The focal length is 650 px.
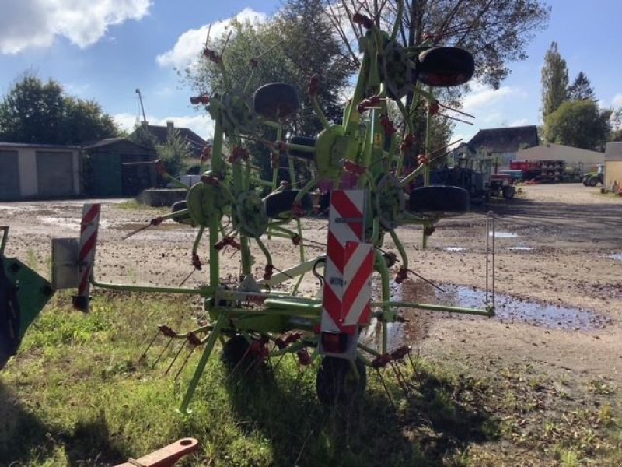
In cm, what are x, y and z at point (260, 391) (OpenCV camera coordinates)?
(-34, 106, 436)

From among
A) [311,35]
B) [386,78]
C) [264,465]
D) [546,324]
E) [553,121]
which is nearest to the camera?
[264,465]

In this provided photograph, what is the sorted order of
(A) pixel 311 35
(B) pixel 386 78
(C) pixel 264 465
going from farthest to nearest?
(A) pixel 311 35
(B) pixel 386 78
(C) pixel 264 465

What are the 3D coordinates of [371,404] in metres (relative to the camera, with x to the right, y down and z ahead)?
(0.40, 1.13, 4.32)

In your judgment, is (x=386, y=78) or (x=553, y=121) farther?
(x=553, y=121)

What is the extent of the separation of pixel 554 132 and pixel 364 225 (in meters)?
78.0

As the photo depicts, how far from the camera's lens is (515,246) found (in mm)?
12930

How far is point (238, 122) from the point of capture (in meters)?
4.73

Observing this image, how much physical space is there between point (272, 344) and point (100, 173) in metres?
35.0

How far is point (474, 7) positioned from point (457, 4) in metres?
0.75

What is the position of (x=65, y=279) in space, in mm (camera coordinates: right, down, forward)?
(-1685, 312, 4473)

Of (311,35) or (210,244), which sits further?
(311,35)

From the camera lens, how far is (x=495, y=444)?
3.87 m

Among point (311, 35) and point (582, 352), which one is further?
point (311, 35)

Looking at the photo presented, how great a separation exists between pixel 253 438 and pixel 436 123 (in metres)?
8.49

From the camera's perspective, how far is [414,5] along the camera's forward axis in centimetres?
2238

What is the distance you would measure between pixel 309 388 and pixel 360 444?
76 cm

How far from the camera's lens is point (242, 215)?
179 inches

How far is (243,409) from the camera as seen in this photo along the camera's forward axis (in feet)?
13.6

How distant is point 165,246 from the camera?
1238 centimetres

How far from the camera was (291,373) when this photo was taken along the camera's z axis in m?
4.68

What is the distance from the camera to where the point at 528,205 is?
27.3 meters

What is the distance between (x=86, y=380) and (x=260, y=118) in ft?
7.62
